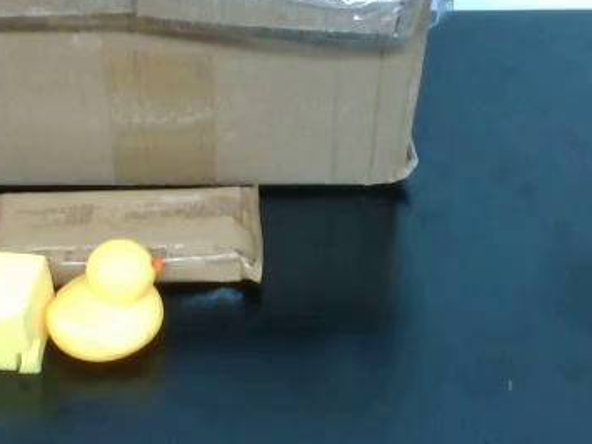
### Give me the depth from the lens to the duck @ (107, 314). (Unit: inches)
Looks like 16.9 inches.

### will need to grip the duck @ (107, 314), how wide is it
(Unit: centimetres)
About 5.5 centimetres.

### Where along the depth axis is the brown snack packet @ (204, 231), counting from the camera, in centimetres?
Approximately 46.7 centimetres.

